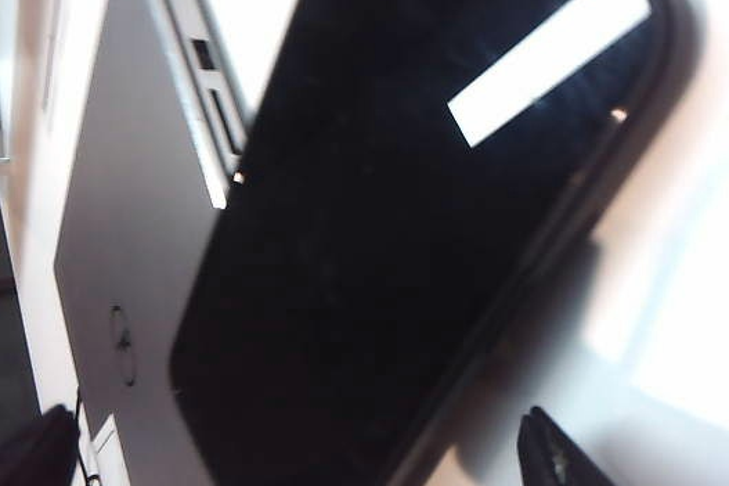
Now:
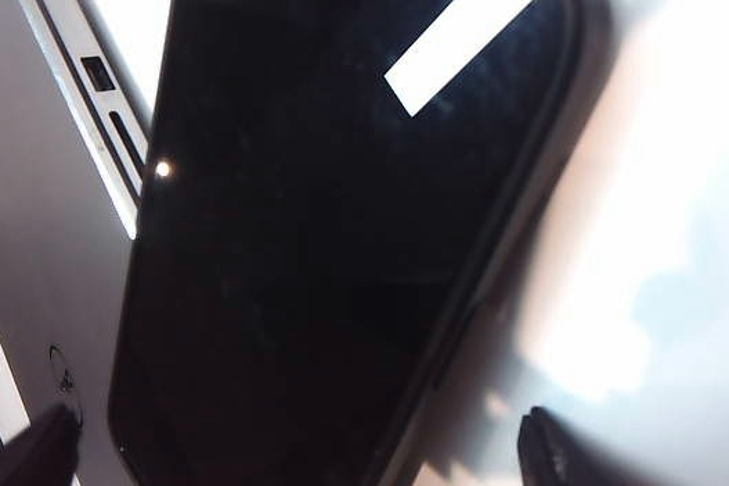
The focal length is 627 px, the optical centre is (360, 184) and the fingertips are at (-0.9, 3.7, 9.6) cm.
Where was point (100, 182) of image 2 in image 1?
[194, 153]
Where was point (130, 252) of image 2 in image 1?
[215, 218]
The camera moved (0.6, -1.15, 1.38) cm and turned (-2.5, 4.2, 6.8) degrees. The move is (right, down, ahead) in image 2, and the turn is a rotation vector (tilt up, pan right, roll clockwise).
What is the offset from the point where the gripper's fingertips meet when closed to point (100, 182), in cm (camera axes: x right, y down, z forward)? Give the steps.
Match in image 1: (194, 153)
Lens distortion: small
Corrected for the turn = (194, 153) rotated by (2.5, -4.2, -6.8) degrees = (139, 148)
Shift in x = 139 - 100 = 39 px
Pixels from centre = 139 - 360 = -221 px
Depth = (focal length * move right - pixels from centre * move ahead) / shift = (627 * 0.6 - (-221) * 1.38) / 39 = (376.2 - (-304.98)) / 39 = 681.18 / 39 = 17.5 cm
Right of the camera = (x - centre x) * depth / focal length = (100 - 360) * 17.5 / 627 = -7.3 cm
Down from the camera = (y - centre y) * depth / focal length = (182 - 184) * 17.5 / 627 = -0.1 cm
From the fingertips = (right, down, depth) - fingertips = (-7.3, -0.1, 17.5) - (-0.9, 3.7, 9.6) = (-6.4, -3.8, 7.9) cm
Between the fingers? no
